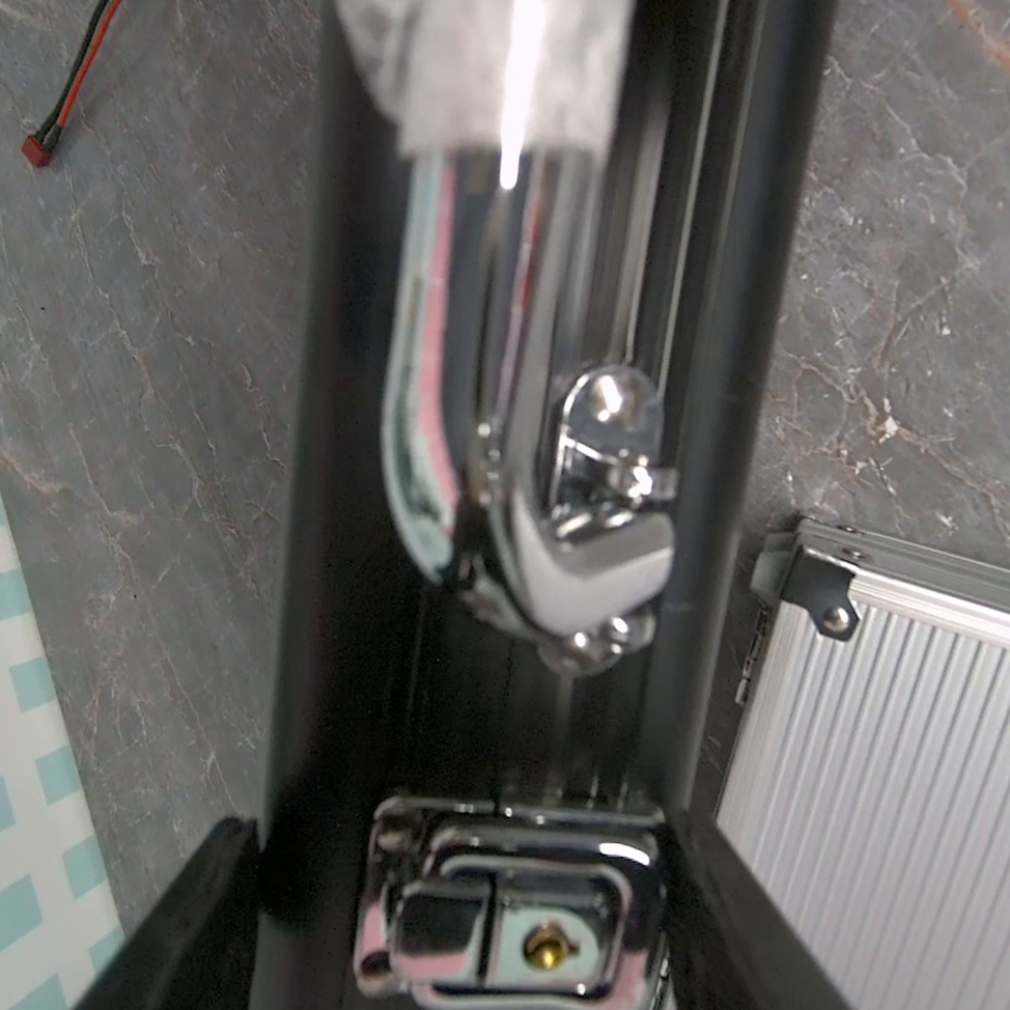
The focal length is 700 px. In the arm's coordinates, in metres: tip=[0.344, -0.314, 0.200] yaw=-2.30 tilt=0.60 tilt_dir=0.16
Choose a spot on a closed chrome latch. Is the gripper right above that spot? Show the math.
Closed chrome latch: at (508, 924)
Where the gripper would land: (467, 857)
Gap right in the picture ~ 0.012 m
Gap up in the picture ~ 0.004 m
Picture right, in the arm's axes = (cos(yaw), sin(yaw)) = (cos(-2.30), sin(-2.30)) = (-0.666, -0.746)
Picture up, in the arm's axes = (-sin(yaw), cos(yaw)) = (0.746, -0.666)
Move = gap right * picture right + gap up * picture up = 0.012 * (-0.666, -0.746) + 0.004 * (0.746, -0.666) = (-0.005, -0.012) m
New position = tip + move = (0.344, -0.314) + (-0.005, -0.012) = (0.339, -0.326) m
Length of the move = sqrt((-0.005)**2 + (-0.012)**2) = 0.013 m
Lined up (within 0.02 m)? 0.013 < 0.02, so yes
